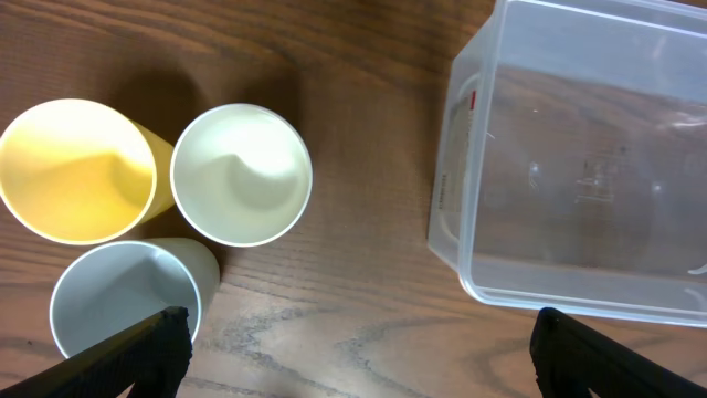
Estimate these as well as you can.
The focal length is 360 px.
[request] After a left-right mirror of this image, would the yellow cup @ (84, 160) sit in the left or right half?
[reply] right
[request] To drag a selection box from the center of the yellow cup @ (84, 160) to the center of the white cup @ (136, 276) in top-origin pixel coordinates, would the y displacement be positive or negative?
[reply] positive
[request] If the gripper is at the image centre, which way, left or right, must it move in the image to reach the yellow cup @ (84, 160)?
[reply] left
[request] Would the white cup @ (136, 276) survive a crop that discards everything to the left of the gripper?
[reply] no
